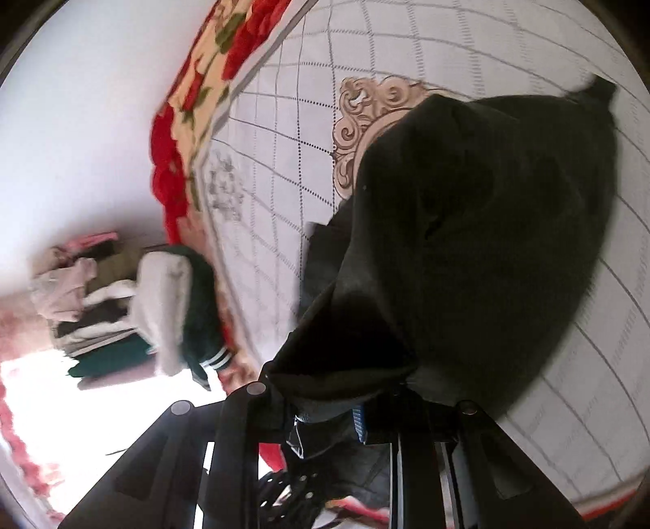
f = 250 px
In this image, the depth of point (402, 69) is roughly 17.7 centimeters.
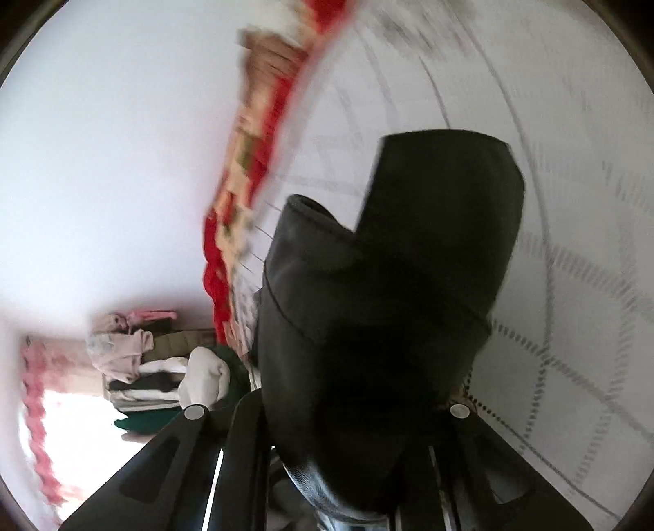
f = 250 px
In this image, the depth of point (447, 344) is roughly 6.6 centimeters.
